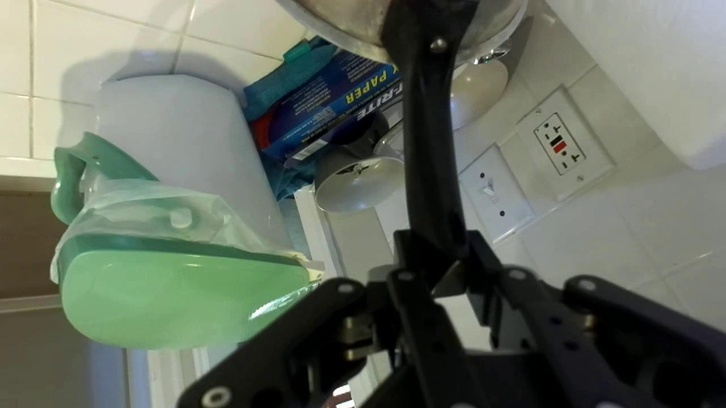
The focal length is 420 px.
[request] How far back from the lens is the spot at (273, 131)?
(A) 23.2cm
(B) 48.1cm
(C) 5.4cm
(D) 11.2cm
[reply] B
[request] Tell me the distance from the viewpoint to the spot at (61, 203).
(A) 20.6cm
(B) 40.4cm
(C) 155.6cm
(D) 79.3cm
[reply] B
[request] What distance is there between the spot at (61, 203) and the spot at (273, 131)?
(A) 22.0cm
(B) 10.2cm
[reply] A
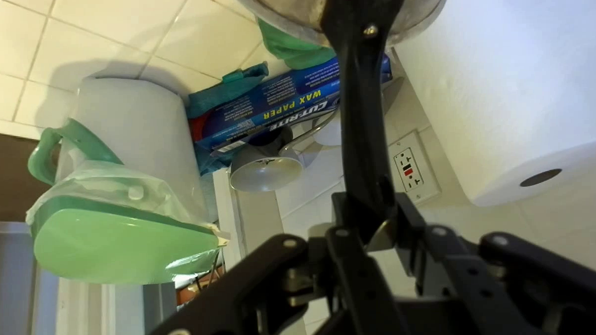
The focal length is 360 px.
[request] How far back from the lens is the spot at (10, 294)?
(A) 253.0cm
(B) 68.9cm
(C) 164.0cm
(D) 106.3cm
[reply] A
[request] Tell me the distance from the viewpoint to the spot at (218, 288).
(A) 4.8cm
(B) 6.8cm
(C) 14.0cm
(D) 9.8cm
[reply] D
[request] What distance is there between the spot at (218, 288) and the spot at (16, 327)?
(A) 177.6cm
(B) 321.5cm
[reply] B
